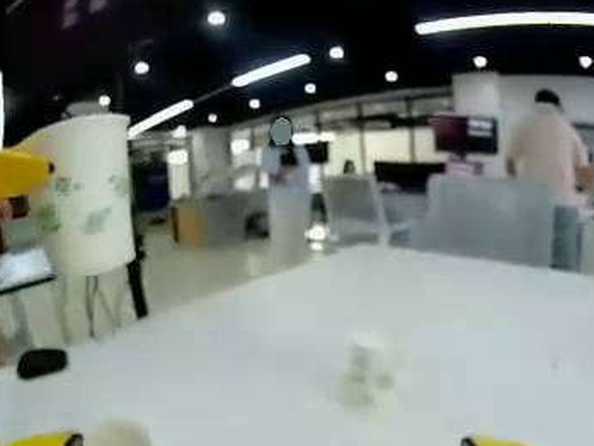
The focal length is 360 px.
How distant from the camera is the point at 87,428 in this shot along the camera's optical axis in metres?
0.319

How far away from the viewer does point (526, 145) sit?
1.977 m

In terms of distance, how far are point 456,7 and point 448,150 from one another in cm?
183.1

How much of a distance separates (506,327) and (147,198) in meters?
6.136

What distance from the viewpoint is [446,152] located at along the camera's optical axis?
2893 mm

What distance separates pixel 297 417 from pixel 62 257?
30.1 cm

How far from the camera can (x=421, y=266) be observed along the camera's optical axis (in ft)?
3.190

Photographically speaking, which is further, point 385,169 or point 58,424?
point 385,169

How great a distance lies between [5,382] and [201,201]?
5.128 meters

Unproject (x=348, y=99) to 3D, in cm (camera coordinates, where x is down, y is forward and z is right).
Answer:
(-219.0, 608.3, 91.3)

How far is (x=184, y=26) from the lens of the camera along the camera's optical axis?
137.65 inches

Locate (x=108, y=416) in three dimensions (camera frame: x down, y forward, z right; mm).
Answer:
(228, 347, -228)

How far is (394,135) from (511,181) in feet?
17.091

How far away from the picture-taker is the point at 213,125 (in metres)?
6.092

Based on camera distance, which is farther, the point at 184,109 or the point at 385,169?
the point at 184,109

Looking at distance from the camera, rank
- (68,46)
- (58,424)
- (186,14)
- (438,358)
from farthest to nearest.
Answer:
(186,14)
(68,46)
(438,358)
(58,424)

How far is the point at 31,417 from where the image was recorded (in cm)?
32.1

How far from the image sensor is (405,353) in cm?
49.0

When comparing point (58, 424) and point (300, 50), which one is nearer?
point (58, 424)

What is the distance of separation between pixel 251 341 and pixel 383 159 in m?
5.827

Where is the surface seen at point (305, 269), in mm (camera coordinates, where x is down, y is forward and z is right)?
(129, 995, 24)

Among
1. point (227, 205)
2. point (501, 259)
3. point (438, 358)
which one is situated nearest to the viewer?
point (438, 358)

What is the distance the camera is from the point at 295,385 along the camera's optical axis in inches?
16.66
